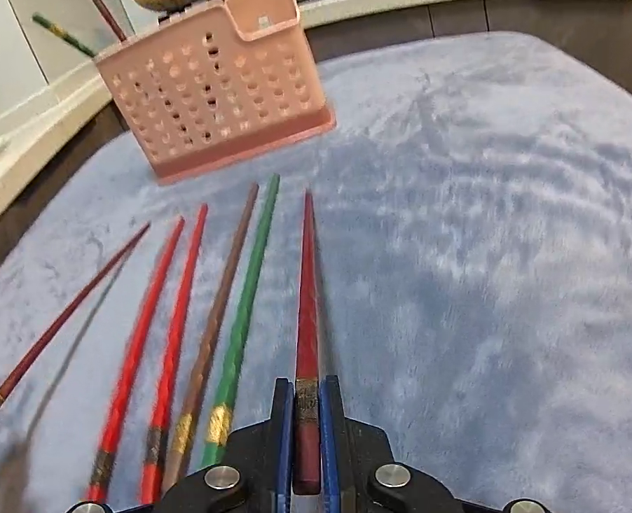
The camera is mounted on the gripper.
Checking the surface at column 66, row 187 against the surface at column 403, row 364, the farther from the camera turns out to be the surface at column 66, row 187.
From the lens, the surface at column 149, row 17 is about 120.2 cm away.
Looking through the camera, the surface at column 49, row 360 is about 25.1 cm away.
